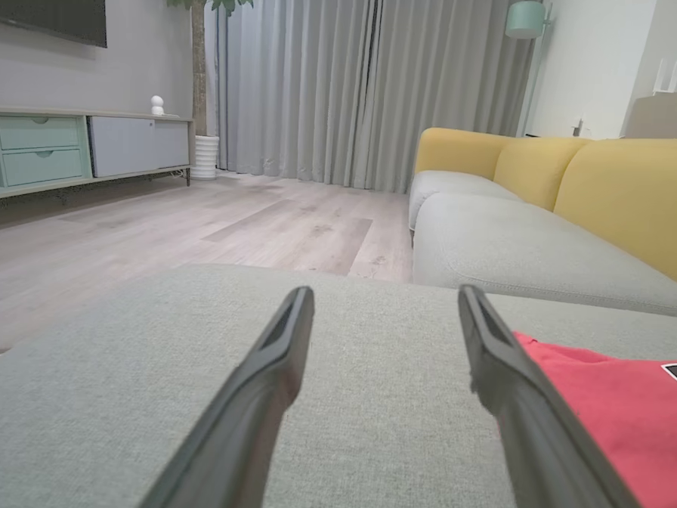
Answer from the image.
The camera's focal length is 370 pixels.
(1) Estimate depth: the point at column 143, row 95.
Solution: It's 112.1 inches away.
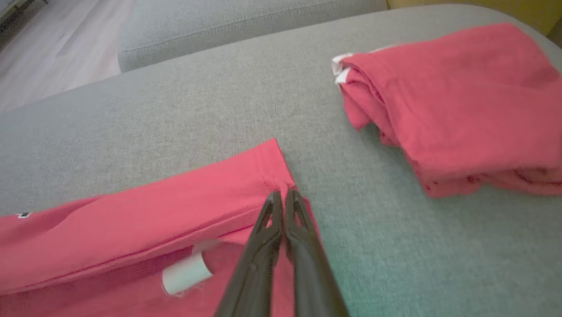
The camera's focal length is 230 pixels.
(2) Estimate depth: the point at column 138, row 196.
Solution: It's 6.1 inches away.
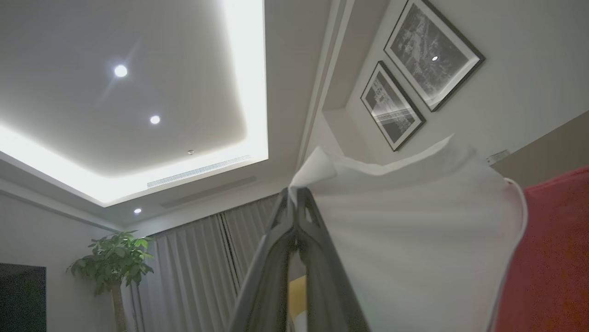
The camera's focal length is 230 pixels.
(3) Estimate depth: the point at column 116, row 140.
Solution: It's 86.5 inches away.
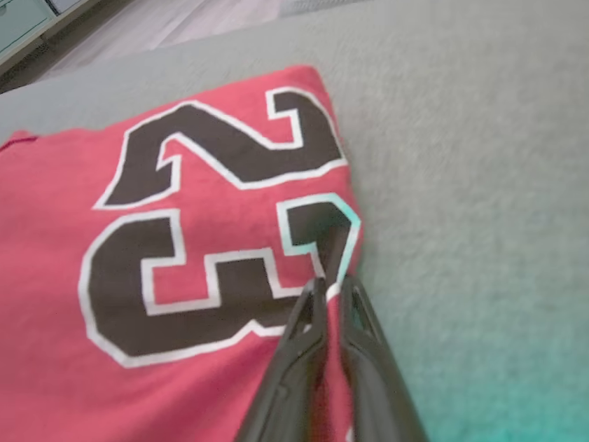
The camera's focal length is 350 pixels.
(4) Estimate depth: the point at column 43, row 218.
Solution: It's 4.6 inches away.
